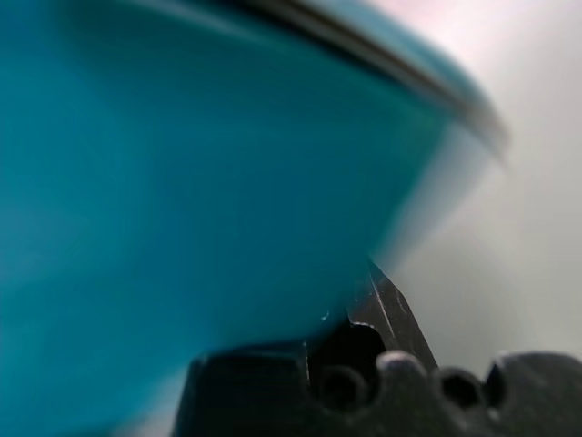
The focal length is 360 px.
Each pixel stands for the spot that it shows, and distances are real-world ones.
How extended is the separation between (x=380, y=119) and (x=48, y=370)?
76 mm

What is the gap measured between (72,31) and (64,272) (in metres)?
0.037

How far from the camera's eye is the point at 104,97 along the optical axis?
5.4cm

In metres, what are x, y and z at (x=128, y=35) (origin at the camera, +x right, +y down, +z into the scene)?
(-0.024, -0.027, 0.054)

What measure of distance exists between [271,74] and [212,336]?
0.046 meters

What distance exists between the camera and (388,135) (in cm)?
6.8

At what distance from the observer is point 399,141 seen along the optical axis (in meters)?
0.069

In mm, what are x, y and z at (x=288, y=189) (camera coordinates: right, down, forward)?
(0, -5, 61)

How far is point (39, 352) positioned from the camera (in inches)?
2.47

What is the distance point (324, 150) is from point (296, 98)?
10mm

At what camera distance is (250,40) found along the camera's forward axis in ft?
0.198

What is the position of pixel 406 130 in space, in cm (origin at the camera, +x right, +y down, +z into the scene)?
(2.3, -1.7, 7.0)

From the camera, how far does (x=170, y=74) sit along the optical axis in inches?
2.19

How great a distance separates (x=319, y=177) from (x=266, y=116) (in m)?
0.014

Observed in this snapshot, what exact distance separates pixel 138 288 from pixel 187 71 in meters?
0.036

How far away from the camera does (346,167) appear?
0.065 metres

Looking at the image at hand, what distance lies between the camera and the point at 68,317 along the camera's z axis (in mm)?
61

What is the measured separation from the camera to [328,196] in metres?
0.064
